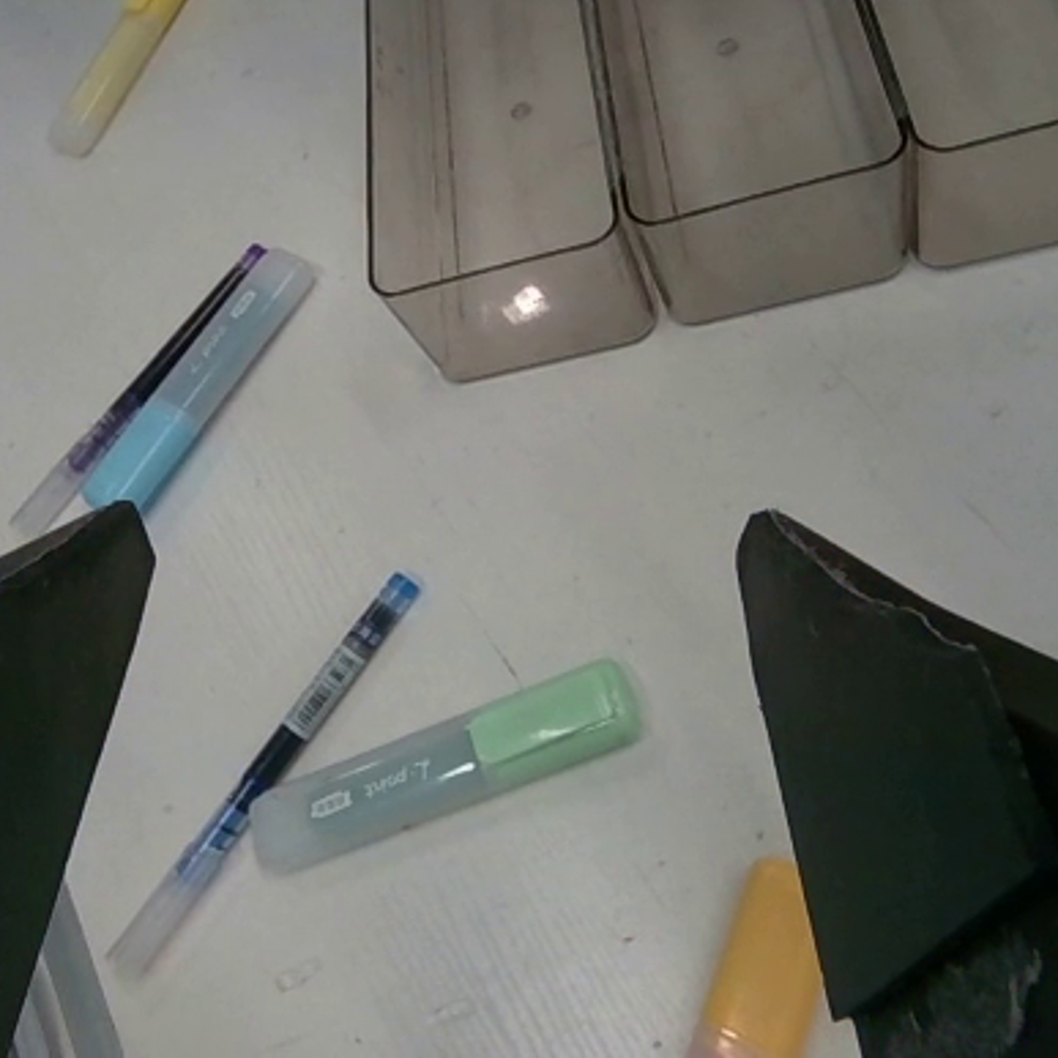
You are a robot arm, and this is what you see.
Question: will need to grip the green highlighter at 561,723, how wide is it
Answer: 2.4 centimeters

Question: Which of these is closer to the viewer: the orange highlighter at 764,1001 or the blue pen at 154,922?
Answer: the orange highlighter

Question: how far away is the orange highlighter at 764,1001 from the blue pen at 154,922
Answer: 18.2 centimeters

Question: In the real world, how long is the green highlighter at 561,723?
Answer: 12.1 centimeters

